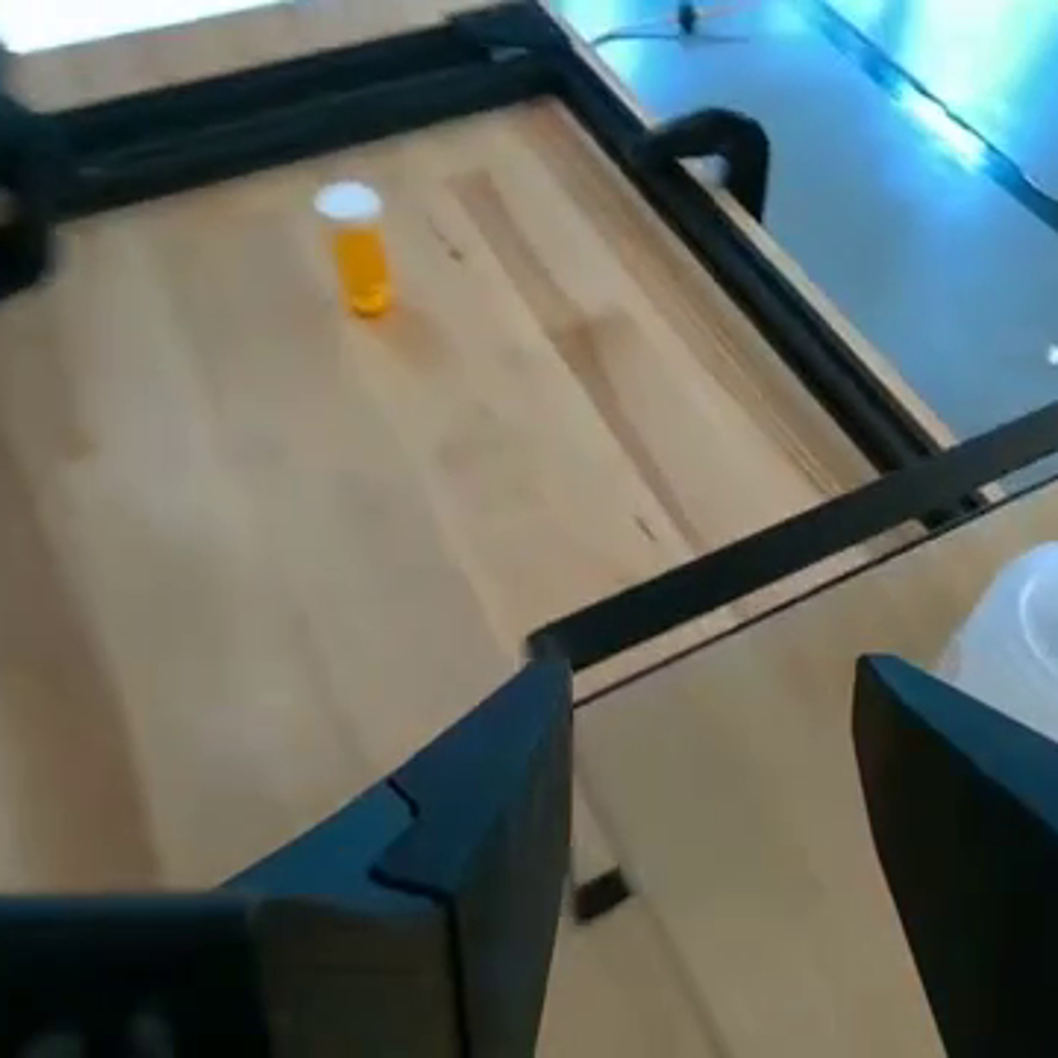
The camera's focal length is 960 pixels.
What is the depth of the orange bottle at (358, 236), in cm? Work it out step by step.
Actual size ≈ 6.1 cm
Opposite edges: (342, 184), (381, 311)
Size in the image = √((381 − 342)² + (311 − 184)²) = 133 px
Distance from the camera = focal length × actual size ÷ size in the image = 960 × 6.1 ÷ 133 = 44.0 cm
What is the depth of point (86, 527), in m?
0.39
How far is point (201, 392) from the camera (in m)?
0.43
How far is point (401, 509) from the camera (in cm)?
40.1
